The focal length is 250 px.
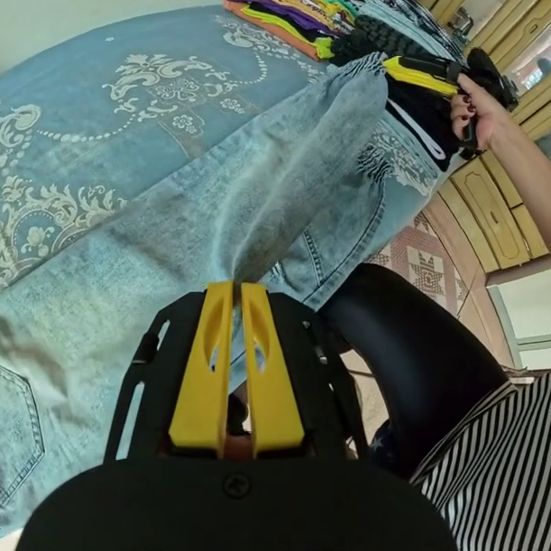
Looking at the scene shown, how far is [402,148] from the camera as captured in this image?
1.885ft

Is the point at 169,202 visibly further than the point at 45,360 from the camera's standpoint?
Yes

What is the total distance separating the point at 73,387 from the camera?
222 millimetres

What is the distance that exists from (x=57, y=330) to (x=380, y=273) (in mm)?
486

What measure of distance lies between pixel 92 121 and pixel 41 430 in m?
0.524

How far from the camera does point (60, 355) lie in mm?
223

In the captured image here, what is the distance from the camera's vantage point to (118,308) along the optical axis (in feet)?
0.852

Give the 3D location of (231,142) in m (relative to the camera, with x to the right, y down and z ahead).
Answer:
(-0.073, -0.240, 0.418)

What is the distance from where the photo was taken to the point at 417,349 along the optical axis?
0.342 meters

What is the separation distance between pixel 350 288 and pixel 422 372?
0.572ft

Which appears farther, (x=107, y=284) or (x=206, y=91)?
(x=206, y=91)

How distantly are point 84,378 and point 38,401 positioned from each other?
0.253ft

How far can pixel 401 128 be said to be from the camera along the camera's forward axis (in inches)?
22.05

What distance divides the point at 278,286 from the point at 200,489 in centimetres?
29.9

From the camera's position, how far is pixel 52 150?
0.311 m

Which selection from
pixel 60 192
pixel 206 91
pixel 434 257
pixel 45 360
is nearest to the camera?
pixel 45 360

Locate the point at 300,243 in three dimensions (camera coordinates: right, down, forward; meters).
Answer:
(0.038, -0.047, 0.378)

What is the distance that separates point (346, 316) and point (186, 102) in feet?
1.652

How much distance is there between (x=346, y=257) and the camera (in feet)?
1.305

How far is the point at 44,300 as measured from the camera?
8.83 inches

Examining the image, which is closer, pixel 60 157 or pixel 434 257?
pixel 60 157

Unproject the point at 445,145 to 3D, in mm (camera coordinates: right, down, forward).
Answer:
(427, -320, 509)

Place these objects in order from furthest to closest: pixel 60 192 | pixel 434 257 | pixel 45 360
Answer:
pixel 434 257 → pixel 60 192 → pixel 45 360
